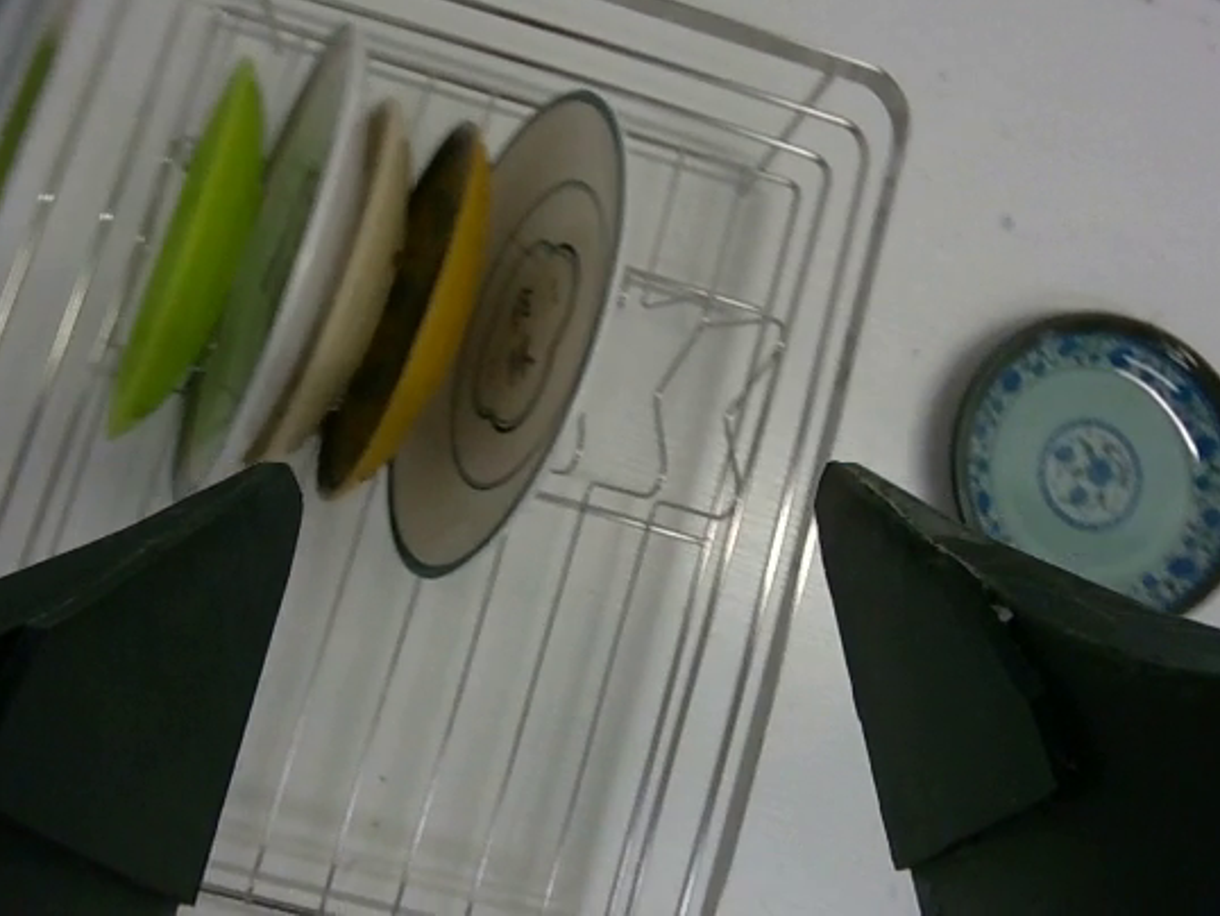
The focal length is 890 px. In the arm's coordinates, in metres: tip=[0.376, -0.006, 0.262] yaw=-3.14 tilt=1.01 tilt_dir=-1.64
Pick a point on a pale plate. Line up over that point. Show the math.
Pale plate: at (298, 259)
Where the gripper would land: (517, 469)
Error right in the image: about -0.061 m
Error up in the image: about 0.058 m
Image right, in the arm's axes = (cos(yaw), sin(yaw)) = (cos(-3.14), sin(-3.14)) = (-1.000, -0.002)
Image up, in the arm's axes = (-sin(yaw), cos(yaw)) = (0.002, -1.000)
Move = error right * image right + error up * image up = -0.061 * (-1.000, -0.002) + 0.058 * (0.002, -1.000) = (0.061, -0.058) m
Target = tip + move = (0.376, -0.006) + (0.061, -0.058) = (0.437, -0.064) m
Distance to move = sqrt(0.061^2 + (-0.058)^2) = 0.084 m
Lined up before moving (within 0.02 m)? 0.084 >= 0.02, so no
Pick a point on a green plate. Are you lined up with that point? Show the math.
Green plate: at (196, 248)
Where the gripper would land: (517, 469)
Error right in the image: about -0.097 m
Error up in the image: about 0.068 m
Image right, in the arm's axes = (cos(yaw), sin(yaw)) = (cos(-3.14), sin(-3.14)) = (-1.000, -0.002)
Image up, in the arm's axes = (-sin(yaw), cos(yaw)) = (0.002, -1.000)
Move = error right * image right + error up * image up = -0.097 * (-1.000, -0.002) + 0.068 * (0.002, -1.000) = (0.097, -0.068) m
Target = tip + move = (0.376, -0.006) + (0.097, -0.068) = (0.473, -0.074) m
Distance to move = sqrt(0.097^2 + (-0.068)^2) = 0.118 m
Lined up (within 0.02 m)? 0.118 >= 0.02, so no
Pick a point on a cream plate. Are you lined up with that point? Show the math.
Cream plate: at (366, 282)
Where the gripper would land: (517, 469)
Error right in the image: about -0.045 m
Error up in the image: about 0.057 m
Image right, in the arm's axes = (cos(yaw), sin(yaw)) = (cos(-3.14), sin(-3.14)) = (-1.000, -0.002)
Image up, in the arm's axes = (-sin(yaw), cos(yaw)) = (0.002, -1.000)
Move = error right * image right + error up * image up = -0.045 * (-1.000, -0.002) + 0.057 * (0.002, -1.000) = (0.045, -0.057) m
Target = tip + move = (0.376, -0.006) + (0.045, -0.057) = (0.421, -0.063) m
Distance to move = sqrt(0.045^2 + (-0.057)^2) = 0.073 m
Lined up (within 0.02 m)? 0.073 >= 0.02, so no
